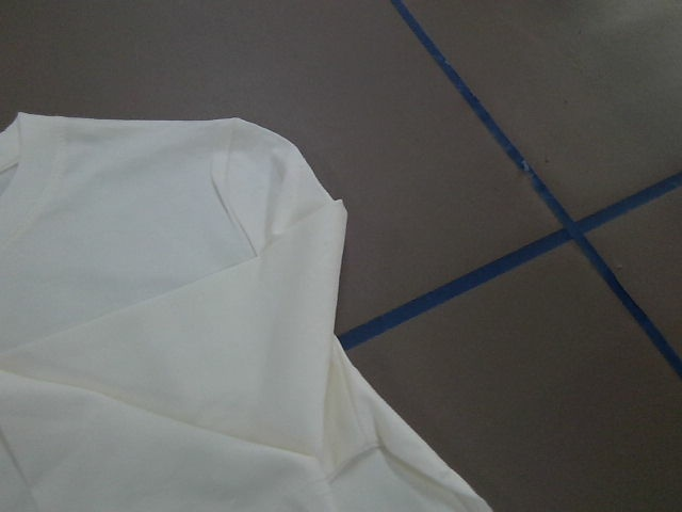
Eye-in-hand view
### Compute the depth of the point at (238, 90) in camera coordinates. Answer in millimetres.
357 millimetres

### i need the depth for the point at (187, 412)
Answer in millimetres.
255 millimetres

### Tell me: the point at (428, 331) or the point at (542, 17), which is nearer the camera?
The point at (428, 331)

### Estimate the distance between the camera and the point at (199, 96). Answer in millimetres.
349 millimetres

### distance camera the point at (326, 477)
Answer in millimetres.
253 millimetres

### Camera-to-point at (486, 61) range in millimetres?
417 millimetres

